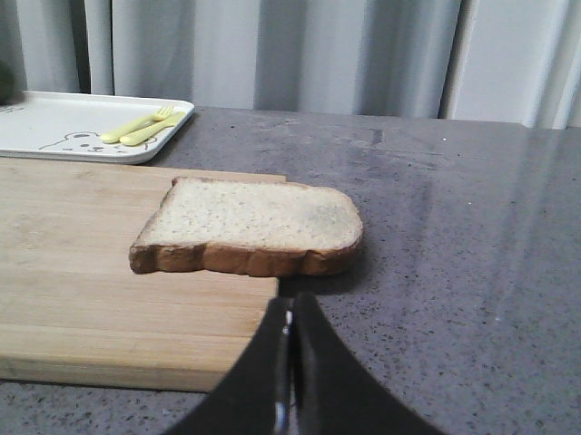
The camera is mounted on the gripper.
Need depth of the bread seen at (250, 226) from the camera. Report lengths in cm.
Answer:
Looks like 28.3 centimeters.
Say which is nearer to the lens: pixel (110, 175) or pixel (424, 56).
Answer:
Pixel (110, 175), it seems.
Could you estimate how far pixel (277, 261) is from the camera, in cm?
Answer:
Approximately 25.9 centimeters.
Need to know if pixel (165, 124) is further from the camera than pixel (541, 218).
Answer:
yes
What is the depth value of pixel (55, 286), in cm?
Answer:
Roughly 24.2 centimeters.
